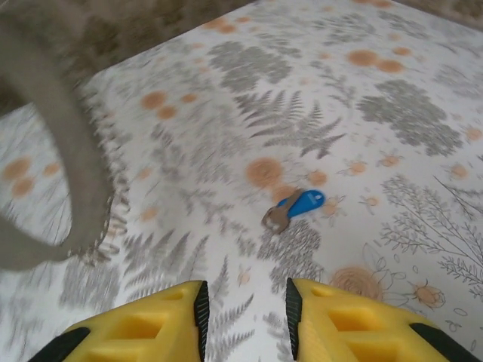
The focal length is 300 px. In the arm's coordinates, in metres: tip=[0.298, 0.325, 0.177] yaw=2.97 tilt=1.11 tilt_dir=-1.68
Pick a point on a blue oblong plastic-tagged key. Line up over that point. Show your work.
Blue oblong plastic-tagged key: at (311, 200)
Going straight down, the gripper lands at: (273, 359)
Offset right in the image ≈ 0.046 m
Offset up in the image ≈ 0.133 m
Image right, in the arm's axes = (cos(yaw), sin(yaw)) = (cos(2.97), sin(2.97)) = (-0.985, 0.171)
Image up, in the arm's axes = (-sin(yaw), cos(yaw)) = (-0.171, -0.985)
Move = offset right · image right + offset up · image up = 0.046 · (-0.985, 0.171) + 0.133 · (-0.171, -0.985) = (-0.068, -0.123) m
New position = tip + move = (0.298, 0.325) + (-0.068, -0.123) = (0.230, 0.202) m
Distance to move = √((-0.068)² + (-0.123)²) = 0.141 m
Already lined up (within 0.02 m)? 0.141 ≥ 0.02, so no
